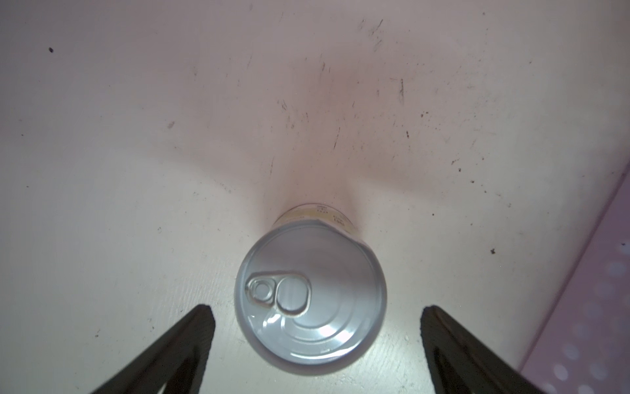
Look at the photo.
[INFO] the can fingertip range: 0.016 m
